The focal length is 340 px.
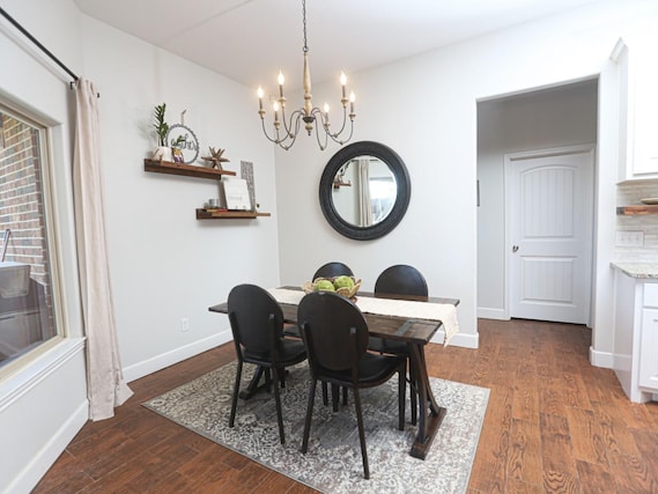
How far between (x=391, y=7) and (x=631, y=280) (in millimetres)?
2617

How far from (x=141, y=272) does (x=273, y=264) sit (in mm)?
1761

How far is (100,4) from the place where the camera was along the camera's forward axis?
2401mm

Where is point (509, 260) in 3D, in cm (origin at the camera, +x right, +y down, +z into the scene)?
(224, 17, 439)

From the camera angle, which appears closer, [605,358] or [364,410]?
[364,410]

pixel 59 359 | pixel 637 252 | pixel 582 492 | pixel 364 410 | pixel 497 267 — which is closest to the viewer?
pixel 582 492

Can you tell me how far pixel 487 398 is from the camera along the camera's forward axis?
248 centimetres

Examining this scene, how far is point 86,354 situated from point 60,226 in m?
0.88

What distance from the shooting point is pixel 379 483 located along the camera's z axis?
1681mm

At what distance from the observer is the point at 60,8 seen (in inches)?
85.2

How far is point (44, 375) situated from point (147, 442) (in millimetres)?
695

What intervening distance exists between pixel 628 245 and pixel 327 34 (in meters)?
3.02

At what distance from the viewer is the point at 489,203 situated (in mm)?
4441

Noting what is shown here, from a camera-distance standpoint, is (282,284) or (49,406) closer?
(49,406)

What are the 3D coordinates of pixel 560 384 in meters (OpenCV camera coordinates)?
(1.74, 1.04, 2.67)

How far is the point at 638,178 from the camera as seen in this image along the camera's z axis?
2551 mm

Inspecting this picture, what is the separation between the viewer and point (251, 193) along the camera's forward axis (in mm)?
4023

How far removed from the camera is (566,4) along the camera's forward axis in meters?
2.76

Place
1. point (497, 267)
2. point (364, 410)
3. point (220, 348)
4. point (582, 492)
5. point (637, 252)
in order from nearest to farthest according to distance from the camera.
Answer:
point (582, 492), point (364, 410), point (637, 252), point (220, 348), point (497, 267)

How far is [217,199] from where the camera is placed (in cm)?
361

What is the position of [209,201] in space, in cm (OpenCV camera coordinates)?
(-122, -46, 343)

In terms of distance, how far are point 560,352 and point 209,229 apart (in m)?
3.62

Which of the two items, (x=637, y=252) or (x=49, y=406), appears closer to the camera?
(x=49, y=406)
